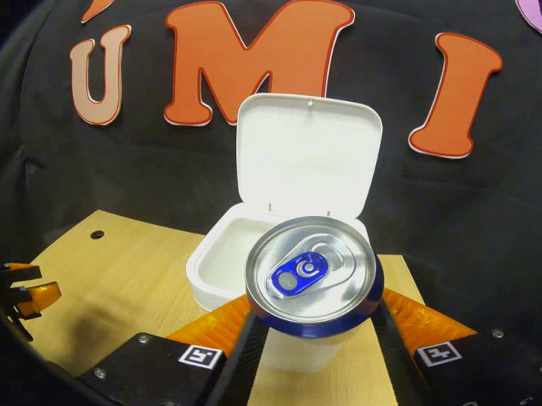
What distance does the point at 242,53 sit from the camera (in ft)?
1.149

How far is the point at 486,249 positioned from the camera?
45.4 centimetres

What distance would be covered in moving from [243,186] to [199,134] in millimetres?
212

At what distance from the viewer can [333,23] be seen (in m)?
0.289

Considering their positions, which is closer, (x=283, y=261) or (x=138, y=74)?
(x=283, y=261)

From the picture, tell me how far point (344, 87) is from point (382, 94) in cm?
7.1

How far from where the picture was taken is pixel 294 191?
13.71 inches

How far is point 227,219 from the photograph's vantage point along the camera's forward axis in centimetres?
33.9

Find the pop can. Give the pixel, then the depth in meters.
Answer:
(314, 277), 0.090 meters

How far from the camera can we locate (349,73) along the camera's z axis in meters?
0.347

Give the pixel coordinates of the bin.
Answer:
(222, 264)

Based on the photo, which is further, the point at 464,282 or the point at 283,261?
the point at 464,282

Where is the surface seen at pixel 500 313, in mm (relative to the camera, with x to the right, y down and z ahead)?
(660, 416, 413)

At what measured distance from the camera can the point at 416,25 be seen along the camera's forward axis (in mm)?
252

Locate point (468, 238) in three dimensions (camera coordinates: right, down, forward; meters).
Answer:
(0.517, 0.122, 0.490)

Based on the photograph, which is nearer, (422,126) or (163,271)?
(422,126)

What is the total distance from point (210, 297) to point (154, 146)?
0.454 m

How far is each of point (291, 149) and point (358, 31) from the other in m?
0.267

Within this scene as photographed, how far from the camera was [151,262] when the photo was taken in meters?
0.584
